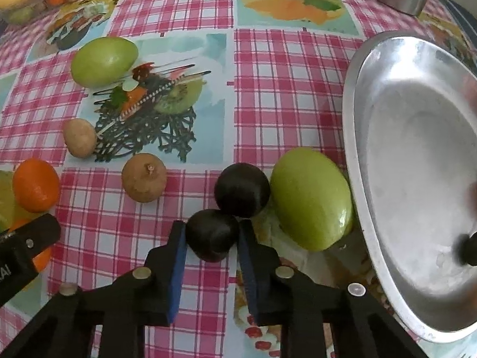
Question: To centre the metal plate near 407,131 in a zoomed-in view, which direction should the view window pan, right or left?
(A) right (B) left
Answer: (A) right

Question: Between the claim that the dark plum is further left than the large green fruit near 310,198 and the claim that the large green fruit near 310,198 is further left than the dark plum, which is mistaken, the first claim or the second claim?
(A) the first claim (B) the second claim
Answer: (B) the second claim

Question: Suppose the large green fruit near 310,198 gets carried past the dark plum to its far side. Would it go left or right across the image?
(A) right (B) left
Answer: (B) left

